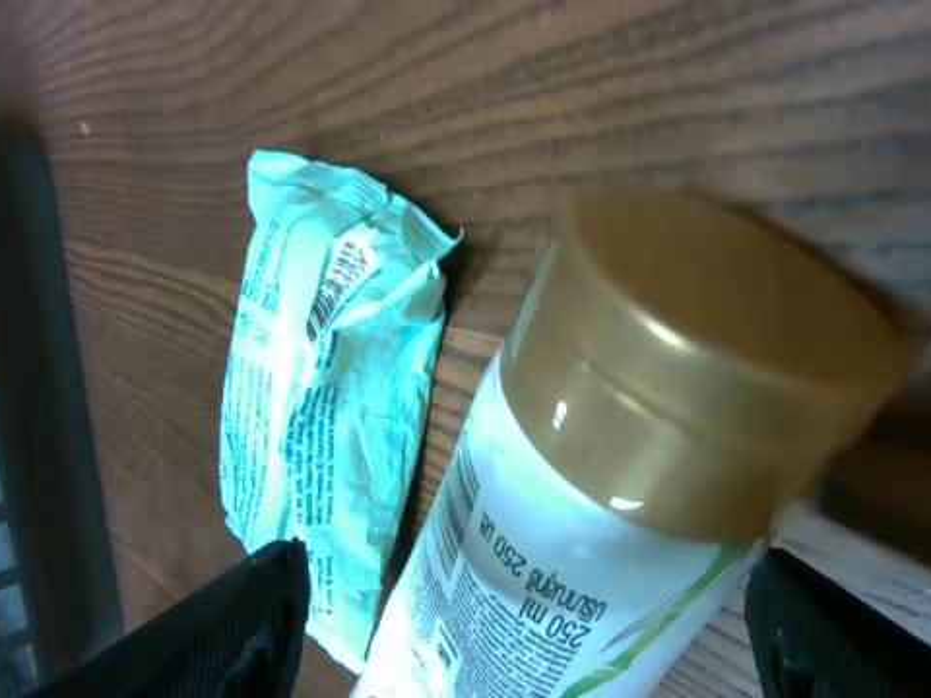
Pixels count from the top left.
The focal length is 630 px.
Centering the claw on the white barcode label at pixel column 352, row 262 means moving it 1.6 inches left and 1.2 inches up.
In the gripper's frame, the teal packet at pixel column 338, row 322 sits relative to its pointing line, up or down, at 0.7 inches up.
Measured against the claw, the teal packet lies left.
The teal packet lies ahead of the gripper tips, along the gripper axis, by 2.3 inches.
